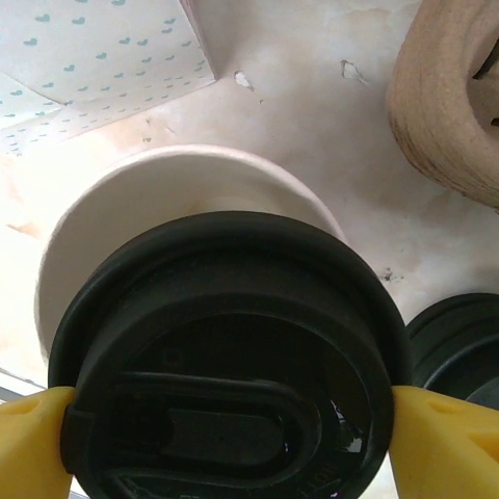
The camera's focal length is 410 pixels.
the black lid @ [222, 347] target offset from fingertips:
0.002 metres to the left, then 0.021 metres up, then 0.004 metres back
